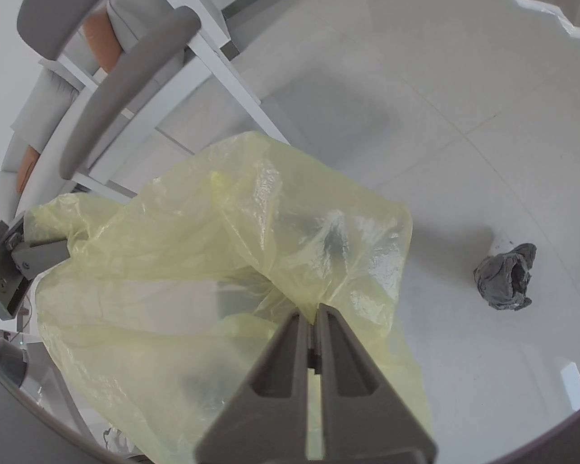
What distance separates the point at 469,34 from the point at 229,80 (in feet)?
2.61

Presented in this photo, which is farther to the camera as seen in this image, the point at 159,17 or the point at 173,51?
the point at 159,17

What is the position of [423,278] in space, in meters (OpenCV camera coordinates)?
(0.263, 0.101, 0.429)

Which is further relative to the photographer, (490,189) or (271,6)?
(271,6)

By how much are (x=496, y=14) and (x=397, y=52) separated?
46.3 cm

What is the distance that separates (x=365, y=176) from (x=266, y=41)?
0.96 metres

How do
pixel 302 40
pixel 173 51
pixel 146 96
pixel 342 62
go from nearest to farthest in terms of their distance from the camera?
pixel 173 51, pixel 146 96, pixel 342 62, pixel 302 40

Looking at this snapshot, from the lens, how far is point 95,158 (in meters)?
0.34

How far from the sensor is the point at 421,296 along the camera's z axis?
1.390 feet

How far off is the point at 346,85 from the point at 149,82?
582 mm

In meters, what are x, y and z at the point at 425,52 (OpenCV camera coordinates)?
(0.425, -0.548, 0.524)

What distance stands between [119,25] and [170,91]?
936 mm

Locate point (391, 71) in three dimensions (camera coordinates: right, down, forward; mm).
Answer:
(309, -480, 567)

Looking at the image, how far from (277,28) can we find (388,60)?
73.9 centimetres

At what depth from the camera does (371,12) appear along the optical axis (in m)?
0.68

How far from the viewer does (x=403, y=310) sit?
1.422ft

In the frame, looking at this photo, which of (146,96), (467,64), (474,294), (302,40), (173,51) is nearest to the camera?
(173,51)

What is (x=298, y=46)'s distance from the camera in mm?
808

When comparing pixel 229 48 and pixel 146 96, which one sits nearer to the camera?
pixel 146 96

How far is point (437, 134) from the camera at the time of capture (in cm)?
46.9

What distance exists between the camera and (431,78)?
1.644 feet

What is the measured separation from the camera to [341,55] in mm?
679

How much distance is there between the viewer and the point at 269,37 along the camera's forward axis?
94.3 cm
